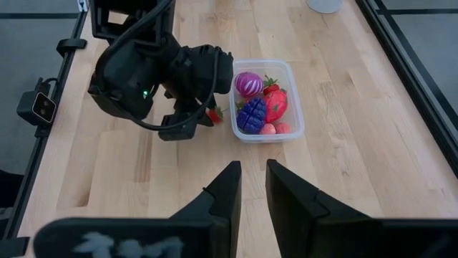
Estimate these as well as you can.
the bigger red fruit at (x=275, y=99) width estimate: 3.7 cm
the bigger red fruit at (x=275, y=99) long side: 5.4 cm
